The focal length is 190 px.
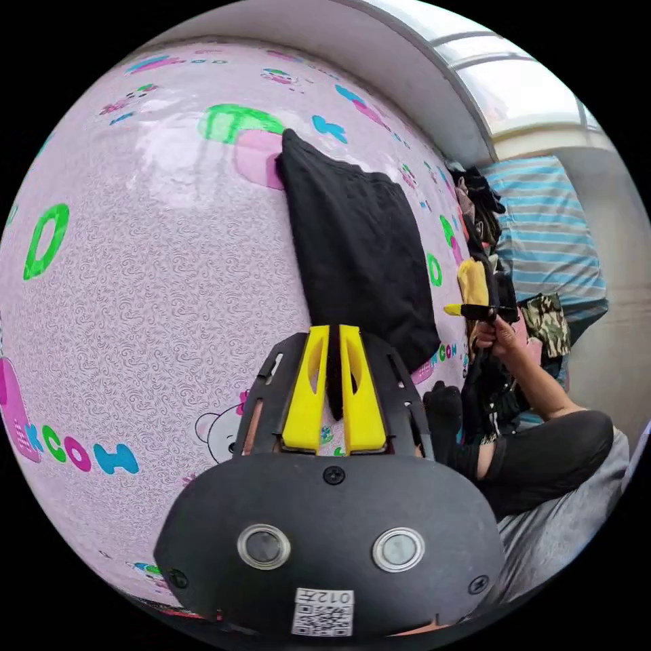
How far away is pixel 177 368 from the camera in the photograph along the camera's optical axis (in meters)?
0.137

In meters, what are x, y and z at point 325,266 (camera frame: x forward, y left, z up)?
(0.220, 0.004, 0.077)

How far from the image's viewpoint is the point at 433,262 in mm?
451

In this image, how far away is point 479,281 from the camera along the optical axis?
57.3 cm

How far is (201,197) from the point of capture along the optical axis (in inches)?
5.81

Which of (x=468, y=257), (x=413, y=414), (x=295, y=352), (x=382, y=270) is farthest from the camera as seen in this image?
(x=468, y=257)

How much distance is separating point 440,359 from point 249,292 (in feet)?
1.524

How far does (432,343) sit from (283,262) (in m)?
0.336

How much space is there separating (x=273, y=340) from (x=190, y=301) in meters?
0.091

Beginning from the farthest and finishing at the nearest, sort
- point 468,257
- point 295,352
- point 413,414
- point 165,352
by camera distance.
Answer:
point 468,257
point 165,352
point 295,352
point 413,414

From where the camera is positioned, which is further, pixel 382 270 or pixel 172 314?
pixel 382 270

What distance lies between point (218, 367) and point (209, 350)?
0.056ft

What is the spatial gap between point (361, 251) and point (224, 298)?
18.0cm

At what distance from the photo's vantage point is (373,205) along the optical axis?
11.22 inches

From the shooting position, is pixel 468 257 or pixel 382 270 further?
pixel 468 257

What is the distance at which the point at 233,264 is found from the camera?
172 mm

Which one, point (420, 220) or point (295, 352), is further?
point (420, 220)

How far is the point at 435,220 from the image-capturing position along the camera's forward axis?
0.515 meters

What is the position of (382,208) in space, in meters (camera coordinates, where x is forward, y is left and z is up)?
(0.298, -0.099, 0.223)

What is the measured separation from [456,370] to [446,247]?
1.347 ft

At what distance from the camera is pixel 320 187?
0.207 metres

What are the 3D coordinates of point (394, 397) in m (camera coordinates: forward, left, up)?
(0.077, -0.029, -0.028)

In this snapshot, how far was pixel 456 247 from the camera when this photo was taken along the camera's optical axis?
62.5cm
